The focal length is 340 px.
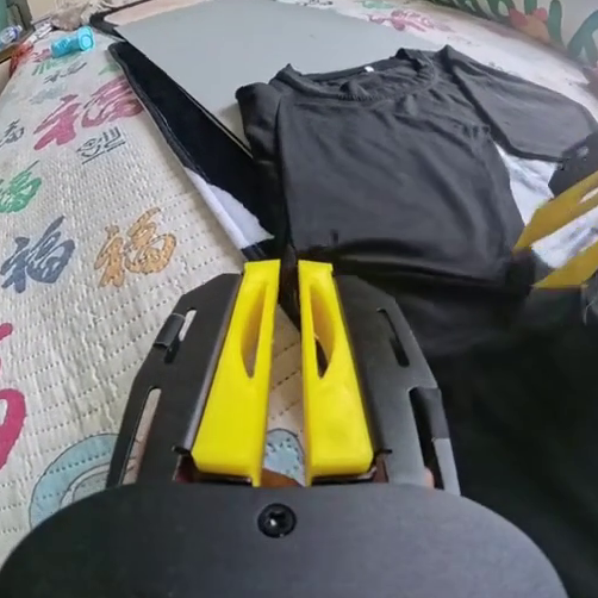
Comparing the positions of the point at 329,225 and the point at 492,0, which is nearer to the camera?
the point at 329,225

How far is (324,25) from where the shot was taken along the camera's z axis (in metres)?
1.09

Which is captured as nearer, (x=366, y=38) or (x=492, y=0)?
(x=366, y=38)

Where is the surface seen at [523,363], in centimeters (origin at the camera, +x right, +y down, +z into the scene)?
(28.4, 8.8, 37.1)

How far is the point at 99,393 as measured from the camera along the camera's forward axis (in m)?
0.39

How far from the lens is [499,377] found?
367 millimetres

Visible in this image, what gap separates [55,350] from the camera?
1.364 ft

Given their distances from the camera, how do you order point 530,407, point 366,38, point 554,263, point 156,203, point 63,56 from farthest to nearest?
point 63,56
point 366,38
point 156,203
point 554,263
point 530,407

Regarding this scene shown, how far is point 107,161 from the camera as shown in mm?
643

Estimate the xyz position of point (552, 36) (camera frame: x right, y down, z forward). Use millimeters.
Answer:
(1544, -1485, 1247)

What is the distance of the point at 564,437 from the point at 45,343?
2.341ft

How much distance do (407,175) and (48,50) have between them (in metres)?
2.53

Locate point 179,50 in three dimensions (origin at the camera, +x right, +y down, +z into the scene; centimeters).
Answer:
(-45.4, -93.5, 99.8)

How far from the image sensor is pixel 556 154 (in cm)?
56.8

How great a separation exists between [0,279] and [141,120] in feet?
1.71

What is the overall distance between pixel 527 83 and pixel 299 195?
0.93 meters

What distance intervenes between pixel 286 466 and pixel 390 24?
67.62 inches

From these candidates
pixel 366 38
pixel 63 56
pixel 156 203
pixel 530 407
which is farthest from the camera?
pixel 63 56

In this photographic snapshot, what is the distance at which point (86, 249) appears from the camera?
0.51 metres

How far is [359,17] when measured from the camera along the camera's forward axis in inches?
49.25

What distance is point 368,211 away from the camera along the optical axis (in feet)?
1.59

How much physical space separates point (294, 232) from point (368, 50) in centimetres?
90.5

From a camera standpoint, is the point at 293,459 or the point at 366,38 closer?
the point at 293,459
